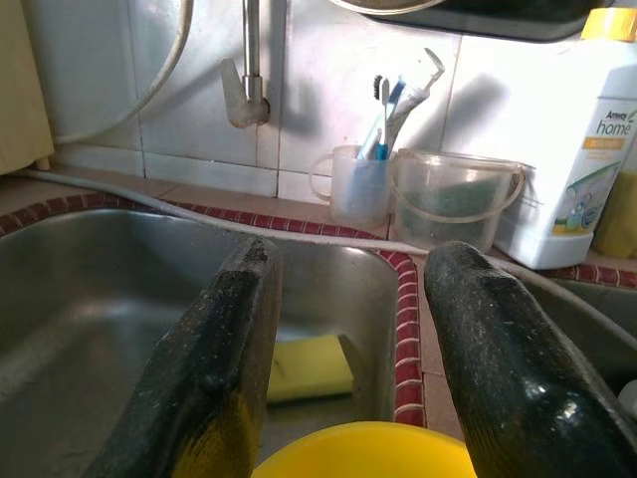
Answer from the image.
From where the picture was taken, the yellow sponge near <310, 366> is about 0.426 m away.
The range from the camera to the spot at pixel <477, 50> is 0.419 m.
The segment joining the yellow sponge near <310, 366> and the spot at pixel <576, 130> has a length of 0.335 m.
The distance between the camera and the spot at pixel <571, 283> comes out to 0.399 m.
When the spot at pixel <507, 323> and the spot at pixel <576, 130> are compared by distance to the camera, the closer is the spot at pixel <507, 323>.
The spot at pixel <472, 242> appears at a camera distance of 0.378 m.
